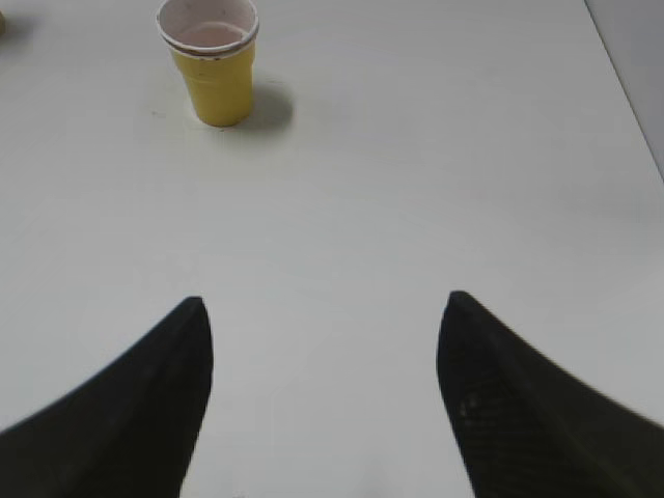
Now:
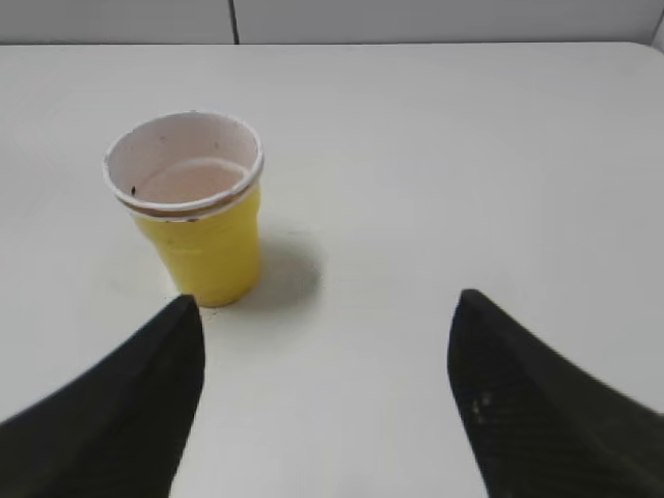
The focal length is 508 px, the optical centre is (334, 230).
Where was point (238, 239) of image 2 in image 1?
[241, 77]
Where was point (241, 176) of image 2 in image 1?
[241, 36]
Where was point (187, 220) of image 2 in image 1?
[213, 59]
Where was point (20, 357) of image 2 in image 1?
[97, 150]
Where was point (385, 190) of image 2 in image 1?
[340, 55]
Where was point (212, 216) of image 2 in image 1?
[227, 58]
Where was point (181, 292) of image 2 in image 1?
[199, 116]
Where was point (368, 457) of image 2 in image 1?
[319, 208]
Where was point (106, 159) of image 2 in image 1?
[157, 16]
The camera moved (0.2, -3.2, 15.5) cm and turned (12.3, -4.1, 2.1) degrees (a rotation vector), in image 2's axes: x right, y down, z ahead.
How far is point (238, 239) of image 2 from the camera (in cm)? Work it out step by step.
Same point in image 1: (241, 77)
Lens distortion: small
Corrected for the turn = (241, 77) rotated by (-12.3, 4.1, -2.1) degrees = (278, 194)
Disparity in y = 194 − 239 = -45 px
Pixels from centre = 194 − 230 = -36 px
Depth = (focal length × move down − pixels from centre × move ahead) ÷ disparity = (508 × (-3.2) − (-36) × 15.5) ÷ (-45) = (-1625.6 − (-558)) ÷ (-45) = -1067.6 ÷ (-45) = 23.7 cm
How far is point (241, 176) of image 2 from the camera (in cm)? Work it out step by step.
Same point in image 1: (241, 36)
Lens distortion: small
Corrected for the turn = (241, 36) rotated by (-12.3, 4.1, -2.1) degrees = (278, 157)
Disparity in x = 278 − 241 = 37 px
Pixels from centre = 278 − 334 = -56 px
Depth = (focal length × move right − pixels from centre × move ahead) ÷ disparity = (508 × 0.2 − (-56) × 15.5) ÷ 37 = (101.6 − (-868)) ÷ 37 = 969.6 ÷ 37 = 26.2 cm
